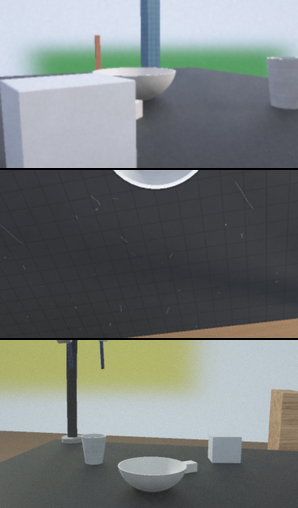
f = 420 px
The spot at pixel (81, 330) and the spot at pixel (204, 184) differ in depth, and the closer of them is the spot at pixel (204, 184).
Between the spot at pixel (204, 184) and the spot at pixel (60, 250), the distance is 183 millimeters.
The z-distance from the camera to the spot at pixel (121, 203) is 452 millimeters.
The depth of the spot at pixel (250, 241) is 486 millimeters.
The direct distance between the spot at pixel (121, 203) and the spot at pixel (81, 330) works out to 224 millimeters.
